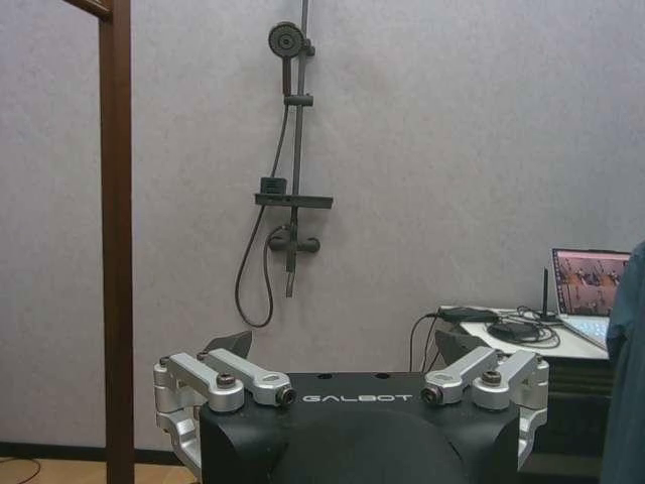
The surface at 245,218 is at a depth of 152.4 cm.
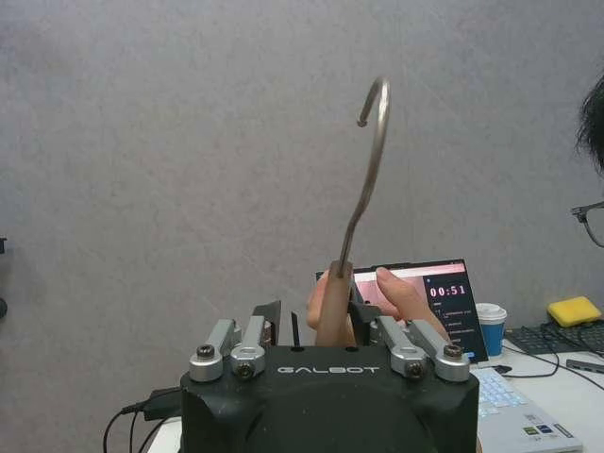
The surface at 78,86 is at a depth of 80.3 cm.
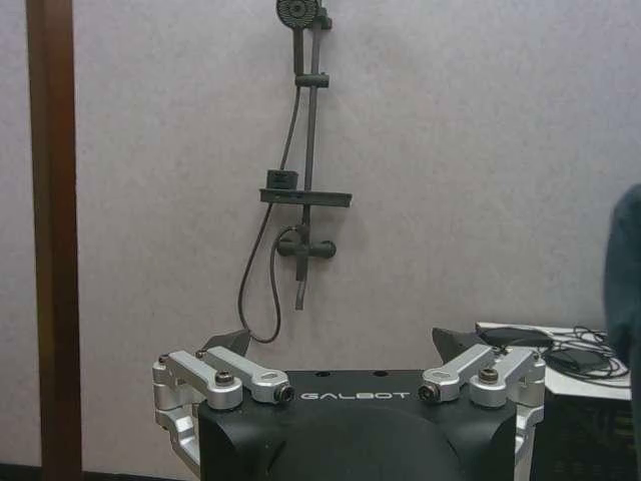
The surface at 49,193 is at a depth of 49.2 cm.
